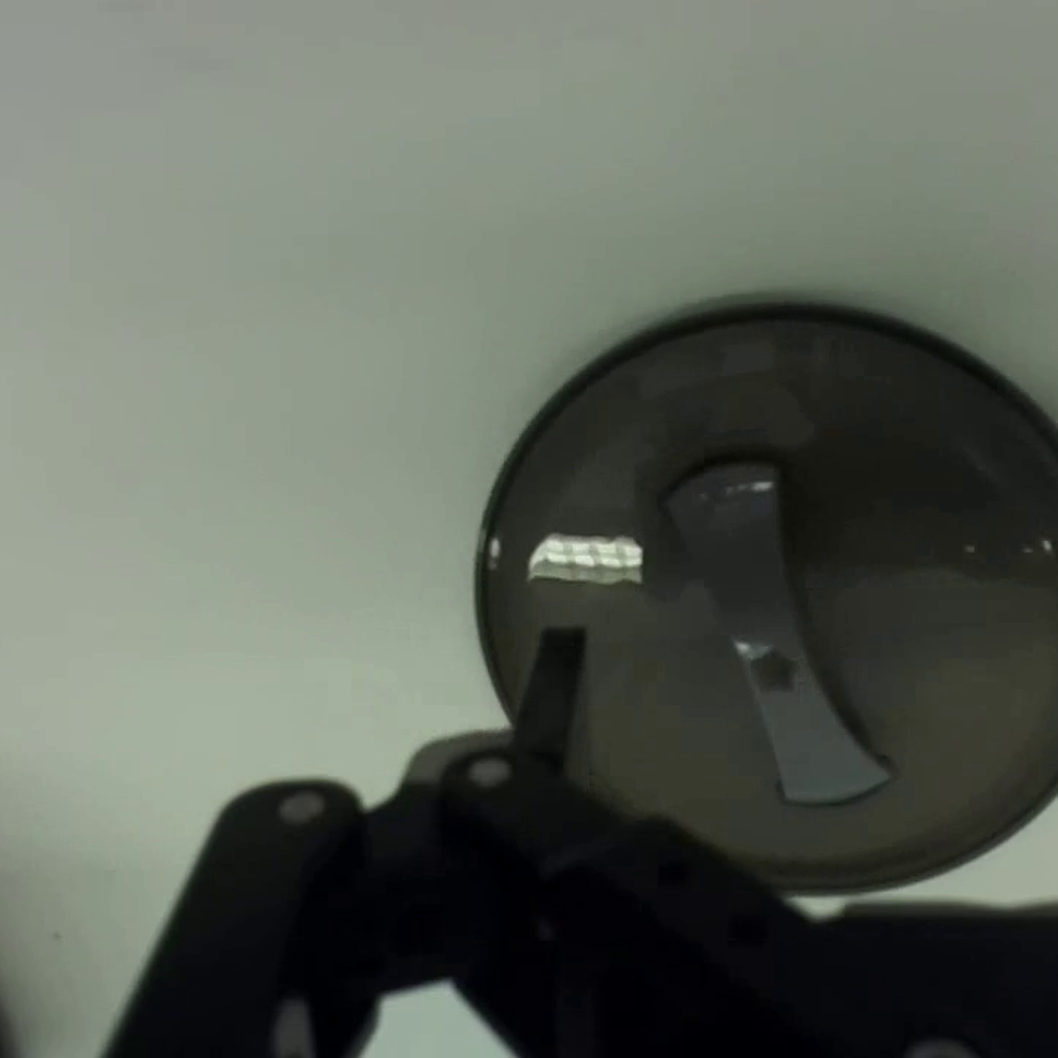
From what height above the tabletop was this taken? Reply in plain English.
The camera is at 17.5 cm.
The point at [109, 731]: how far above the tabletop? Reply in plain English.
It's 0.0 cm up.
